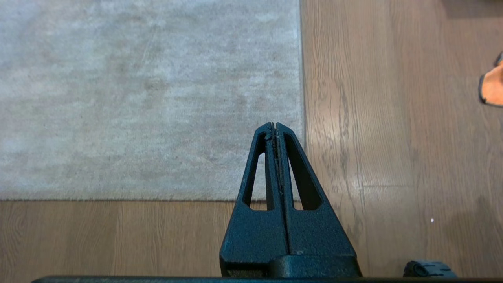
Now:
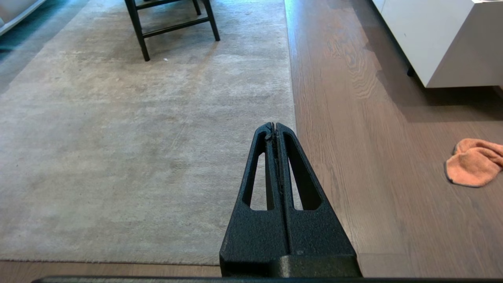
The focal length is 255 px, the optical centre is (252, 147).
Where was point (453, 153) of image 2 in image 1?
[496, 64]
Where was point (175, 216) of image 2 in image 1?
[159, 148]
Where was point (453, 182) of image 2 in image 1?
[486, 102]
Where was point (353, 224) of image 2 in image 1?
[360, 154]
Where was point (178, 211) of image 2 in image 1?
[162, 142]
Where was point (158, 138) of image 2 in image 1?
[124, 49]
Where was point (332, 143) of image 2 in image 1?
[345, 51]
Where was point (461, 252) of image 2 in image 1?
[474, 183]
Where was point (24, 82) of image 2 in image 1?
out of view
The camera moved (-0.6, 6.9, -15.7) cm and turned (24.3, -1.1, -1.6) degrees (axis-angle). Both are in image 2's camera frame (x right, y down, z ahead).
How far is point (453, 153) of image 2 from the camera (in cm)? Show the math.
In image 1: (496, 64)
Lens distortion: small
Corrected for the turn = (496, 64) rotated by (-24.3, 1.1, 1.6) degrees = (496, 181)
Parallax in x = 496 − 453 = 43 px
Pixels from centre = 496 − 252 = 244 px
Depth = (focal length × move right − pixels from centre × move ahead) ÷ parallax = (255 × (-0.6) − 244 × (-15.7)) ÷ 43 = (-153 − (-3830.8)) ÷ 43 = 3677.8 ÷ 43 = 85.5 cm
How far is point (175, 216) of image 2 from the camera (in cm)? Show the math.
In image 1: (159, 148)
Lens distortion: small
Corrected for the turn = (159, 148) rotated by (-24.3, 1.1, 1.6) degrees = (154, 260)
Parallax in y = 260 − 216 = 44 px
Pixels from centre = 260 − 147 = 113 px
Depth = (focal length × move down − pixels from centre × move ahead) ÷ parallax = (255 × 6.9 − 113 × (-15.7)) ÷ 44 = (1759.5 − (-1774.1)) ÷ 44 = 3533.6 ÷ 44 = 80.3 cm
